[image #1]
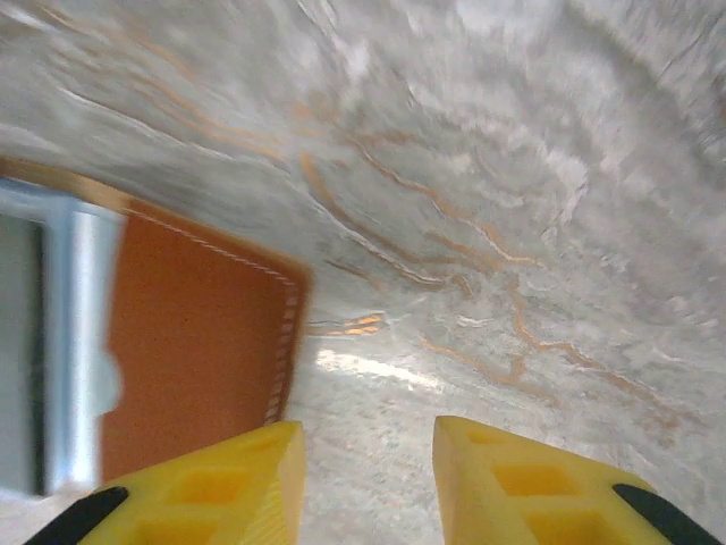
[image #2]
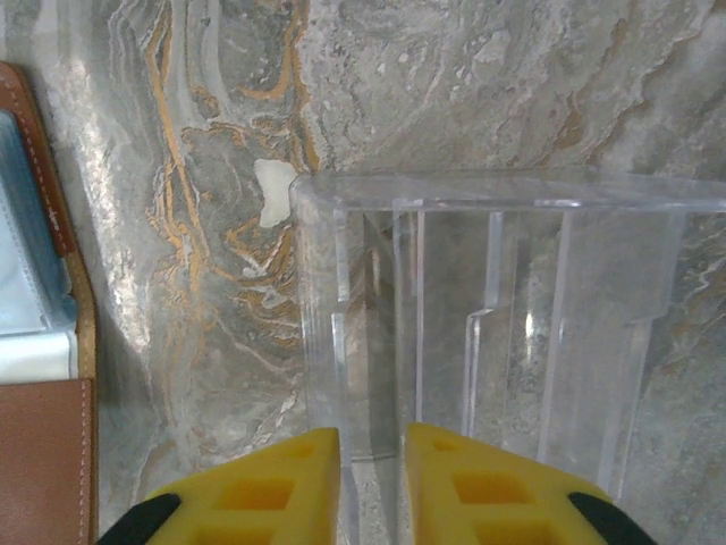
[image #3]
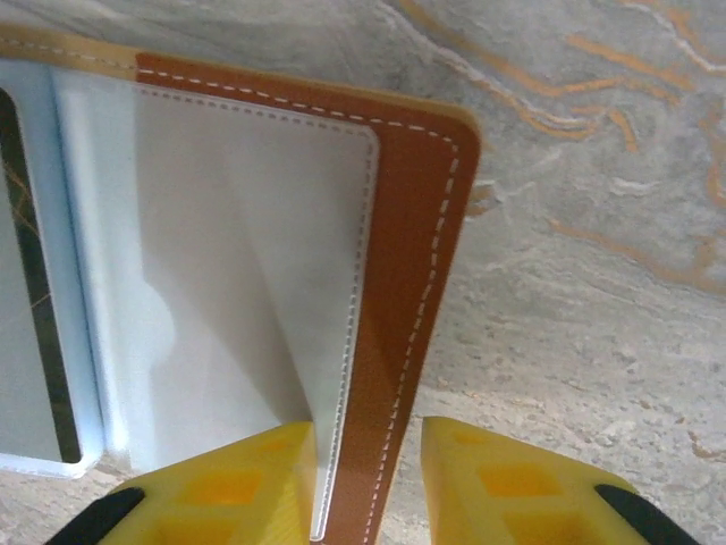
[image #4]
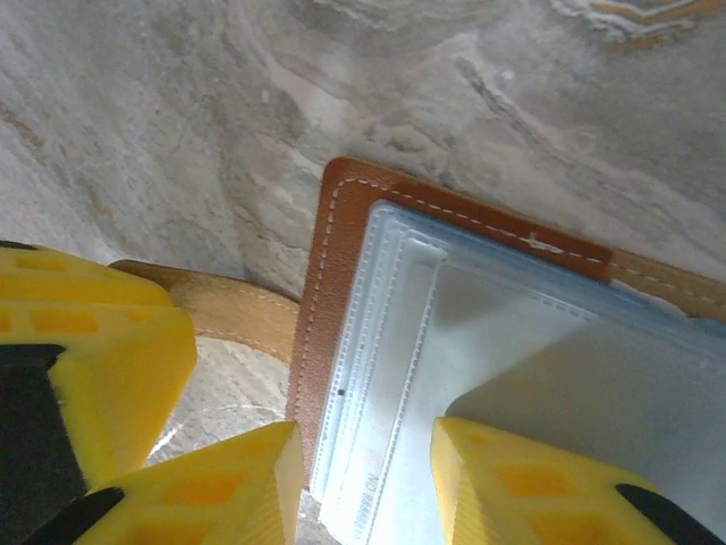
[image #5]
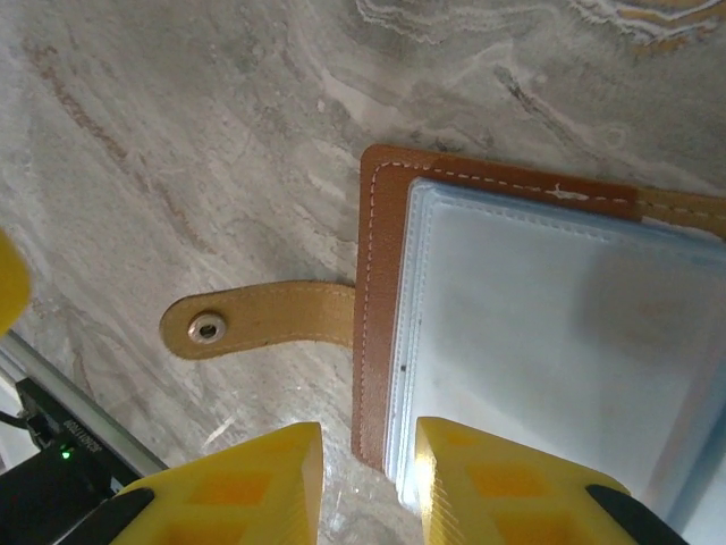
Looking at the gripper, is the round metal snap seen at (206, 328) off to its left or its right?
left
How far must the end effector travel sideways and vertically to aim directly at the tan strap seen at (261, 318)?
31 mm left; 5 mm up
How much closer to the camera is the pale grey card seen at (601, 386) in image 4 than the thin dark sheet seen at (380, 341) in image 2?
76 mm
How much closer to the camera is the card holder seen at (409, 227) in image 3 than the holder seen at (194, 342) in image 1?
63 mm
